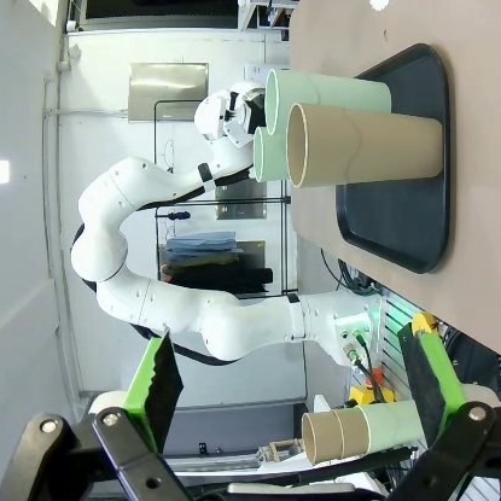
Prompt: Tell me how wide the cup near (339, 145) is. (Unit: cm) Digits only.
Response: 7.1

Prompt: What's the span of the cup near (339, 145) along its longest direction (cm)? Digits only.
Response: 16.8

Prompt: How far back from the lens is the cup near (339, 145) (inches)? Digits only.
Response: 15.9

